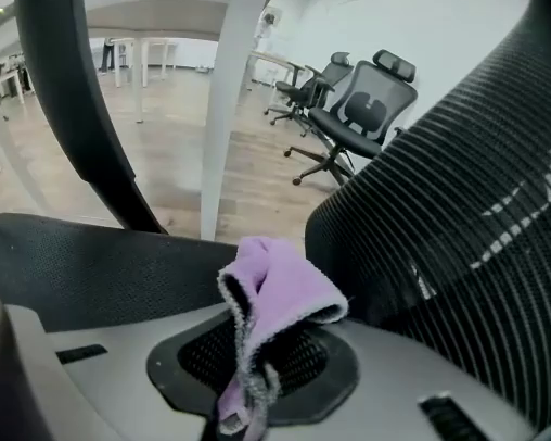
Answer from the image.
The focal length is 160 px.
Pixel (309, 155) appears at a camera distance of 1264 mm.
Along the camera's viewing axis, pixel (392, 230) is 68 mm out.
In camera coordinates, pixel (154, 113) has a depth of 1163 mm.
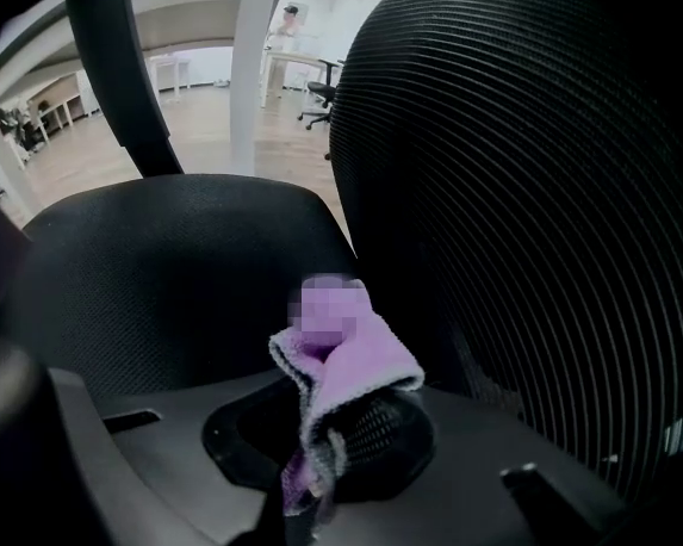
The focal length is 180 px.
Pixel (227, 137) appears at a camera distance of 1072 mm.
Along the camera's viewing axis, the seat at pixel (161, 272) is 88 mm out.
In camera coordinates, pixel (204, 193) has a depth of 125 mm.
